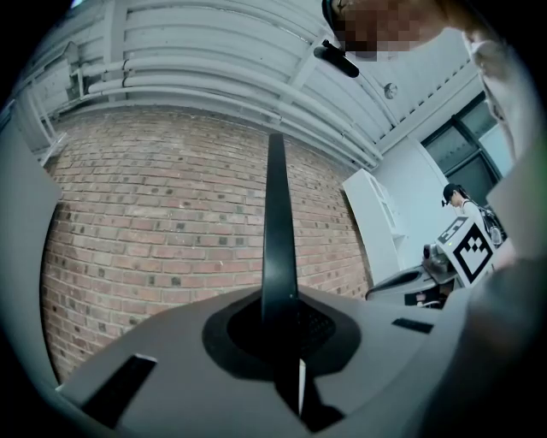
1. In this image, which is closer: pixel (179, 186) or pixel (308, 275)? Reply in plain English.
The nearer one is pixel (179, 186).
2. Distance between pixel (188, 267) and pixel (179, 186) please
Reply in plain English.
408 millimetres
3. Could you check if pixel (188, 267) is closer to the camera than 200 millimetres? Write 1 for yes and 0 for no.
0
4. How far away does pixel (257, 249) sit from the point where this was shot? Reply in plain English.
Its depth is about 632 millimetres.
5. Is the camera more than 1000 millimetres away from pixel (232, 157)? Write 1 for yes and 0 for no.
0
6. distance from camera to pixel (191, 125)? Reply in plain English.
It's about 778 millimetres away.
